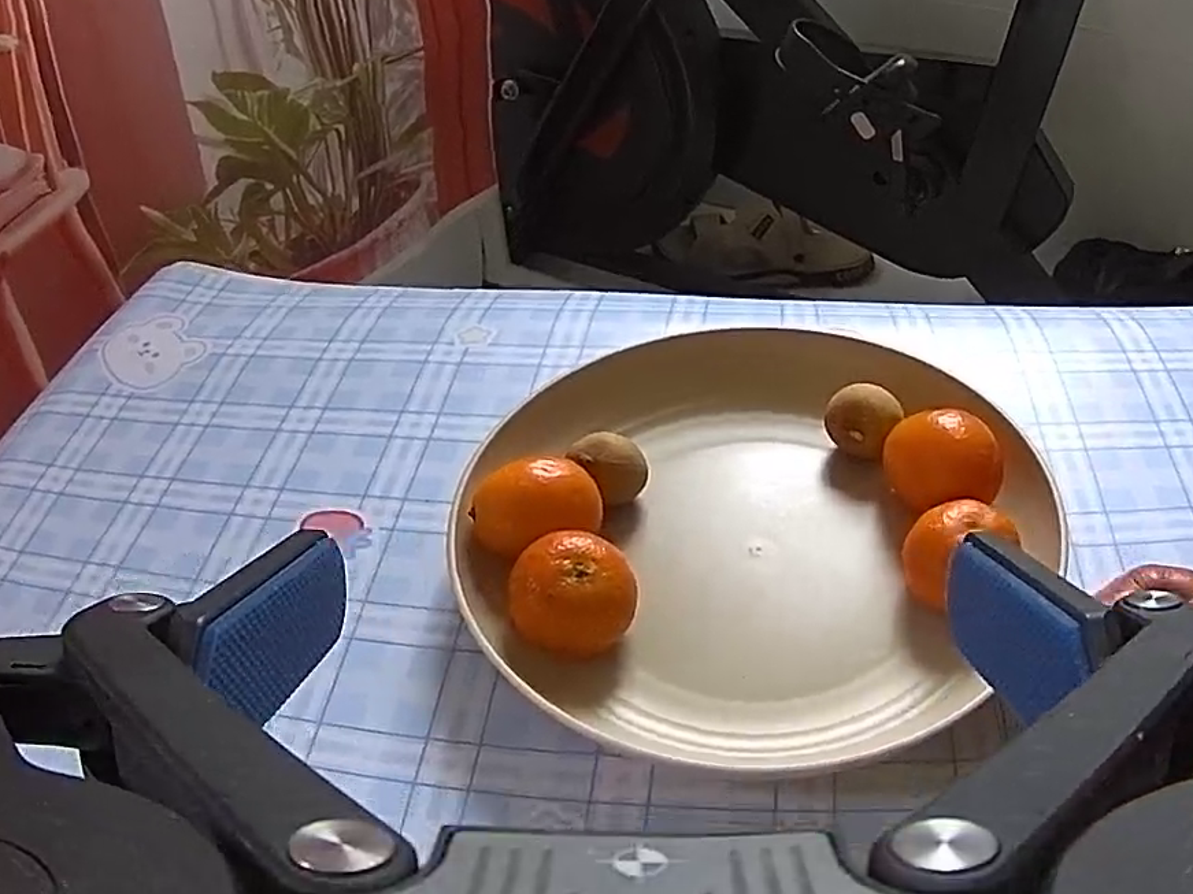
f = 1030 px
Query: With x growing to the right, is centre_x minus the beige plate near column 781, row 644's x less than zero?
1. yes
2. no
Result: 1. yes
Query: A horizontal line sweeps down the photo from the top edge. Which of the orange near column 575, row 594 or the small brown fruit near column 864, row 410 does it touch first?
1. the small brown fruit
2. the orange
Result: 1. the small brown fruit
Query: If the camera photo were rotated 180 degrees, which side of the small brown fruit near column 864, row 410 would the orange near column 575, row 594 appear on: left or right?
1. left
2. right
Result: 2. right
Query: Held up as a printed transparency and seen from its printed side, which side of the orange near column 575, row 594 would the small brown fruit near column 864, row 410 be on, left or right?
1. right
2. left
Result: 1. right
